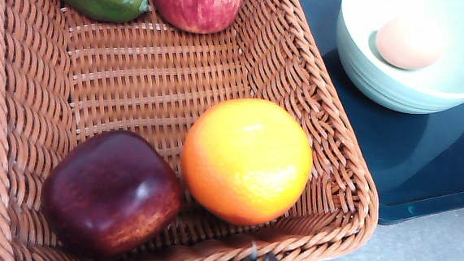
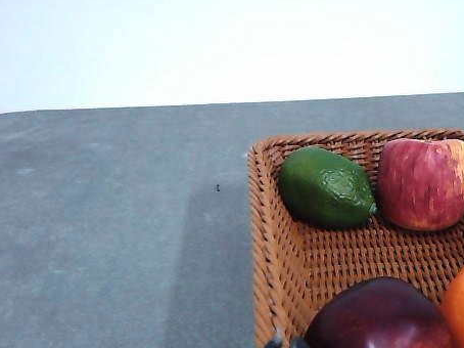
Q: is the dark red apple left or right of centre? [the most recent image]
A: right
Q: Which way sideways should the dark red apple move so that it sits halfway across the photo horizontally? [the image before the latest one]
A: right
